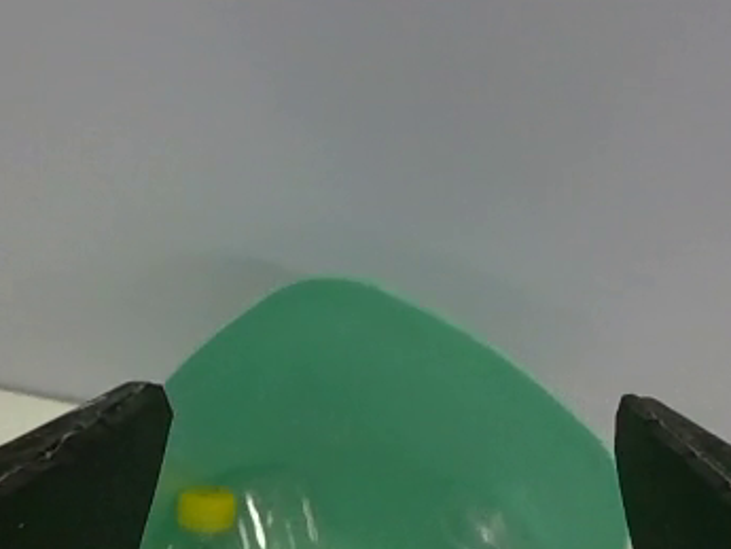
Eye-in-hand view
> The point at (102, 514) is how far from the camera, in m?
0.124 metres.
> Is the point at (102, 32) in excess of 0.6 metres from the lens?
No.
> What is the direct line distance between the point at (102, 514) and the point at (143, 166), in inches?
12.1 inches.
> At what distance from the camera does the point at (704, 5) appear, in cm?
31.7 centimetres.
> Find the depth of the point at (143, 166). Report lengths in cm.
41.1 centimetres.
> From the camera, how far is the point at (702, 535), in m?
0.099 metres.
